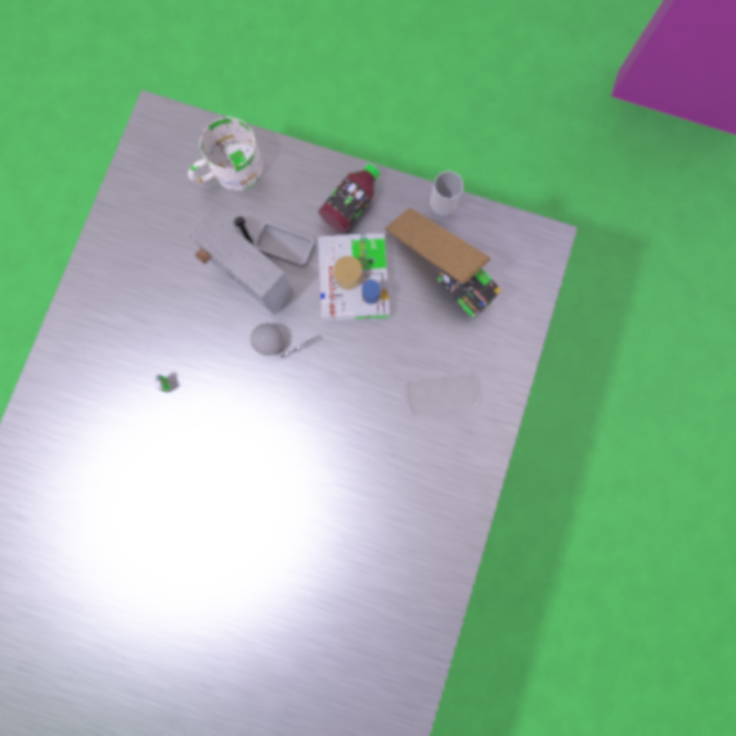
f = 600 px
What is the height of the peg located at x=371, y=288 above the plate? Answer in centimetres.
4.8
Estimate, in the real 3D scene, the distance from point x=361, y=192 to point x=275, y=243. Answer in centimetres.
18.2
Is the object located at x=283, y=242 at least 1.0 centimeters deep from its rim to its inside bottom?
yes
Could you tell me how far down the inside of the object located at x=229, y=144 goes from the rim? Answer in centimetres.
8.3
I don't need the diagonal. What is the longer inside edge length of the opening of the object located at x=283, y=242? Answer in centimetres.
9.1
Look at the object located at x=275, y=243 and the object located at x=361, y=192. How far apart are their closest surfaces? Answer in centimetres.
4.3
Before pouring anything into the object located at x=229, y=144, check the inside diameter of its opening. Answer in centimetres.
9.2
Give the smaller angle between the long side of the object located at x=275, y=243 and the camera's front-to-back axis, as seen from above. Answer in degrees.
68
